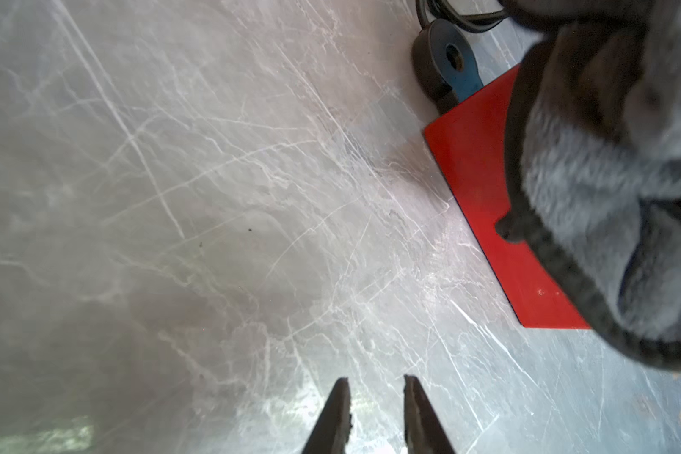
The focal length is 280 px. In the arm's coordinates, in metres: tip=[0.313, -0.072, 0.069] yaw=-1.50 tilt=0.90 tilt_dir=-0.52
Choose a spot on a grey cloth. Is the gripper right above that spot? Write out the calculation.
Grey cloth: pixel (660, 109)
Where the gripper would land: (313, 364)
Error right in the image ≈ 0.018 m
Error up in the image ≈ 0.063 m
Image right, in the arm's axes = (cos(yaw), sin(yaw)) = (cos(-1.50), sin(-1.50)) = (0.071, -0.997)
Image up, in the arm's axes = (-sin(yaw), cos(yaw)) = (0.997, 0.071)
Move = error right × image right + error up × image up = 0.018 × (0.071, -0.997) + 0.063 × (0.997, 0.071) = (0.064, -0.013) m
Target = tip + move = (0.313, -0.072) + (0.064, -0.013) = (0.377, -0.085) m
Length of the move = √(0.064² + (-0.013)²) = 0.065 m
Lined up (within 0.02 m)? 0.065 ≥ 0.02, so no
